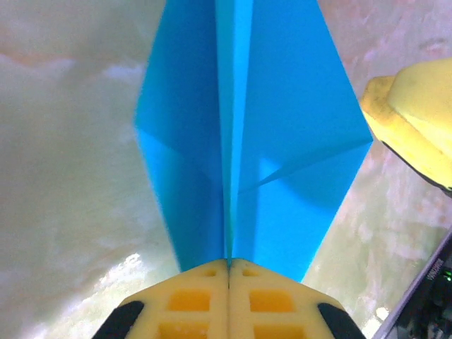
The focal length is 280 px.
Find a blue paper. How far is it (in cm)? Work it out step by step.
Position in the image: (255, 135)
Edges: (139, 140), (371, 140)
Apparent size = 371 - 139 = 232 px
Actual size: about 8.2 cm
Depth = focal length * actual size / apparent size = 280 * 8.2 / 232 = 9.9 cm
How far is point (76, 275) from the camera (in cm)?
9.3
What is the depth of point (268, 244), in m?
0.109
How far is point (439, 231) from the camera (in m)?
0.355
